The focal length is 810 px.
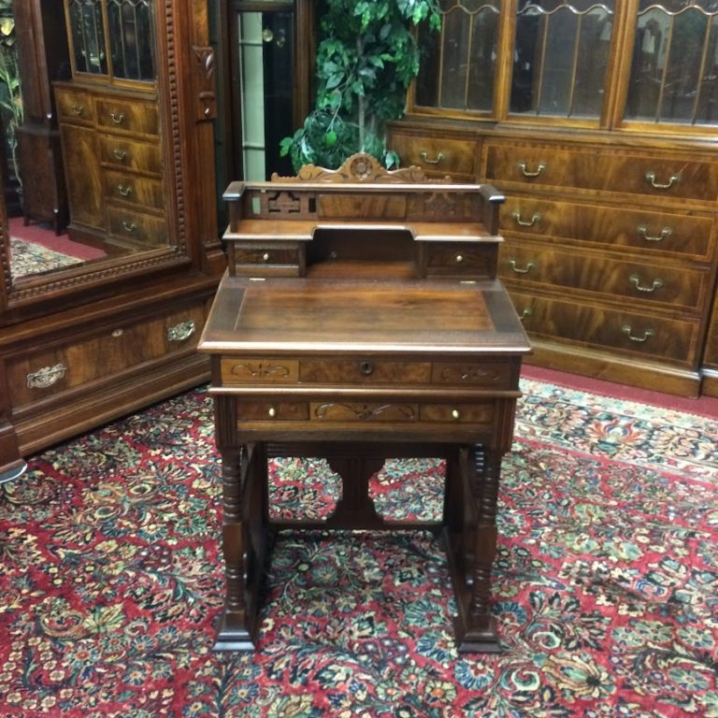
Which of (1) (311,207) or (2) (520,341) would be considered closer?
(2) (520,341)

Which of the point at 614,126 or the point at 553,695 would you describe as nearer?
the point at 553,695

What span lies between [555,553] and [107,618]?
136 cm

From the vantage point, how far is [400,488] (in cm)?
292

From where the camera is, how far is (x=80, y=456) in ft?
10.1

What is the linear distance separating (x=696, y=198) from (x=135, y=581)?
9.04 feet

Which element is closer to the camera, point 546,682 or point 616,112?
point 546,682

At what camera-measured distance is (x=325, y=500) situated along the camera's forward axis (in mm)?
2852

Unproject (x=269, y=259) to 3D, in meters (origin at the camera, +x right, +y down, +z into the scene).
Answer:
(-0.24, -0.27, 2.17)

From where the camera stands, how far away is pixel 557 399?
366 centimetres

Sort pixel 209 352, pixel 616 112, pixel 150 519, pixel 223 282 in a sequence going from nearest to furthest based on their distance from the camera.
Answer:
pixel 209 352, pixel 223 282, pixel 150 519, pixel 616 112

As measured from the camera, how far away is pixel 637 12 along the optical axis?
3504mm

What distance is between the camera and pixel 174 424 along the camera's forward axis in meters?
3.35

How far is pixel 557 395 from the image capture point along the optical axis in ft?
12.1

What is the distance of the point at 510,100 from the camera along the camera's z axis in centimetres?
391

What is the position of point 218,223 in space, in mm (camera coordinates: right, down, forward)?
(-697, -669, 3996)

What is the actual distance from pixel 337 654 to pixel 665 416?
2.04 m

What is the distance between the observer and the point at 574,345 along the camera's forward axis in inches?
157

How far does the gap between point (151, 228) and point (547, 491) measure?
1.94m

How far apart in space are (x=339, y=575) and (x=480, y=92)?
2618 mm

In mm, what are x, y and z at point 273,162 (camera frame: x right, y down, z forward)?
(-482, -1110, 4547)

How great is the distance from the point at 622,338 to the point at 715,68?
4.08 ft

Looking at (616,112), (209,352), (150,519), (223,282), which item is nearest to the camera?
(209,352)
